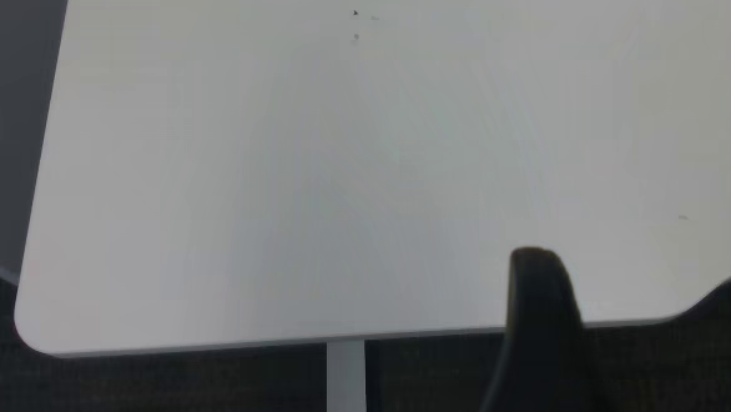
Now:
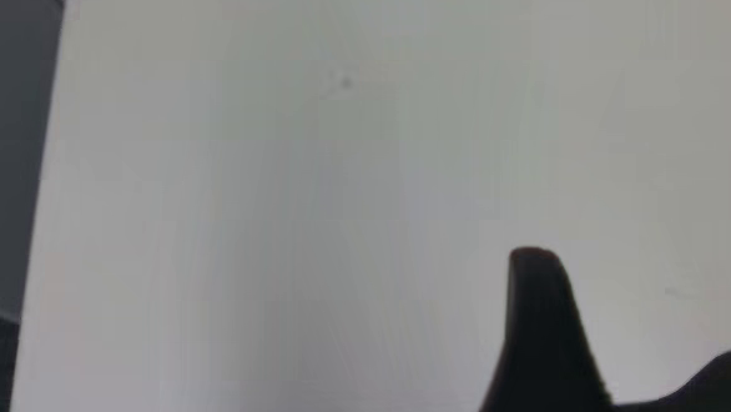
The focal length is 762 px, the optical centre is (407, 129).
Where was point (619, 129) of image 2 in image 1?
[625, 61]
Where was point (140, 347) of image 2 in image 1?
[142, 262]
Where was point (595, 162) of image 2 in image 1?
[601, 93]
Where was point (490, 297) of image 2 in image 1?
[494, 219]
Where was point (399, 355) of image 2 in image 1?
[401, 272]
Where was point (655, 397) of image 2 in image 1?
[659, 316]
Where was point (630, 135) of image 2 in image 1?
[636, 67]
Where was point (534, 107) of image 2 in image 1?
[540, 41]
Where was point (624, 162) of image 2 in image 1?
[630, 93]
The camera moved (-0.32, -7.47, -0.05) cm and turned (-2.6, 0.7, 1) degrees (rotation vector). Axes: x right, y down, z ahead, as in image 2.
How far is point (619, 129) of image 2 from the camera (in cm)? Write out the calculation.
Same point in image 1: (625, 61)
Lens distortion: small
Without the rotation = (625, 61) rotated by (2.6, -0.7, -1) degrees = (615, 23)
Disparity in y = 23 − 129 = -106 px
Pixels from centre = 23 − 129 = -106 px
Depth = (focal length × move down − pixels from centre × move ahead) / disparity = (762 × (-7.47) − (-106) × (-0.05)) / (-106) = (-5692.14 − 5.3) / (-106) = -5697.44 / (-106) = 53.7 cm
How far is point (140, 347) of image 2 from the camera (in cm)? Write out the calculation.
Same point in image 1: (142, 262)
Lens distortion: small
Without the rotation = (142, 262) rotated by (2.6, -0.7, -1) degrees = (135, 232)
Disparity in y = 232 − 347 = -115 px
Pixels from centre = 232 − 129 = 103 px
Depth = (focal length × move down − pixels from centre × move ahead) / disparity = (762 × (-7.47) − 103 × (-0.05)) / (-115) = (-5692.14 − (-5.15)) / (-115) = -5686.99 / (-115) = 49.5 cm
